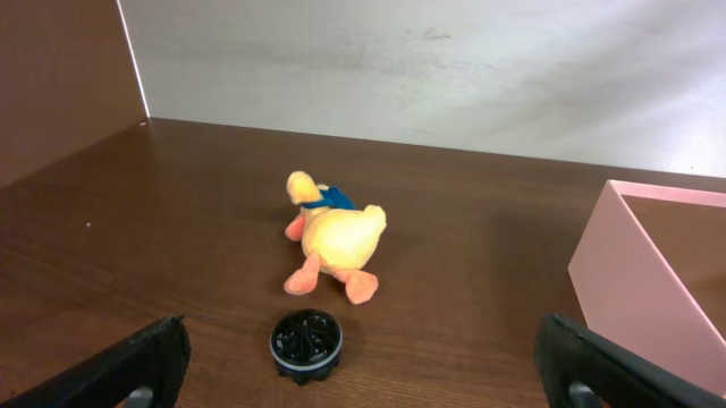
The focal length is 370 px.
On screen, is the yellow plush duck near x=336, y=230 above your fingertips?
Yes.
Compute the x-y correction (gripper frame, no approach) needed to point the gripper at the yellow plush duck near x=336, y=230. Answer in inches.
The in-plane displacement from the gripper axis to the yellow plush duck near x=336, y=230 amounts to 1.0in to the left and 3.5in down.
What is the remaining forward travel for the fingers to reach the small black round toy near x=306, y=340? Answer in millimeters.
Approximately 120mm.
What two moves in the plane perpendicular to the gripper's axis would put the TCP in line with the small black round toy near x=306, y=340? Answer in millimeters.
The gripper should go 40mm to the left and 128mm down.
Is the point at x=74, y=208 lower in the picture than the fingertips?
No.
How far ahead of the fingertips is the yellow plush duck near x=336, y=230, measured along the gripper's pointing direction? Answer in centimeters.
Close to 20.9cm.
